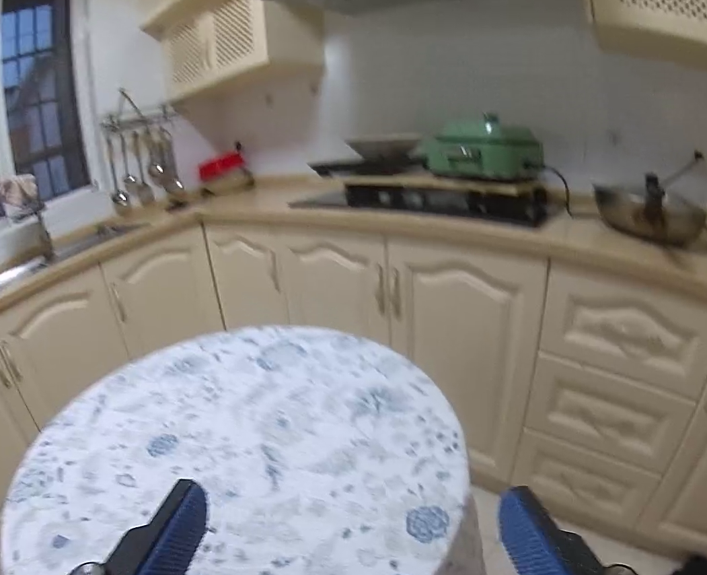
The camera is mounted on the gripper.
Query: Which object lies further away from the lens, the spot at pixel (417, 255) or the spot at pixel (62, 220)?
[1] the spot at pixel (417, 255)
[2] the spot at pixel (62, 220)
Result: 2
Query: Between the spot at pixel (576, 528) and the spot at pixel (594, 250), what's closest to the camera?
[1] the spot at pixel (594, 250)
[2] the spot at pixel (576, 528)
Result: 1
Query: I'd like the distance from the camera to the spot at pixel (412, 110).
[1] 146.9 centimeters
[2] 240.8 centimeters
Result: 1
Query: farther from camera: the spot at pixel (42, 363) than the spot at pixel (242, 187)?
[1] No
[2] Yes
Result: 1
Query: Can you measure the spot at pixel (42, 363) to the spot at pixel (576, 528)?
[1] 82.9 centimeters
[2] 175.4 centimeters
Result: 2
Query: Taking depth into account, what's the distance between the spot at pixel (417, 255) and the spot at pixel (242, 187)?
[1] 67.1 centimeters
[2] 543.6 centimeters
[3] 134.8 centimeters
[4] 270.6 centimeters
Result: 3
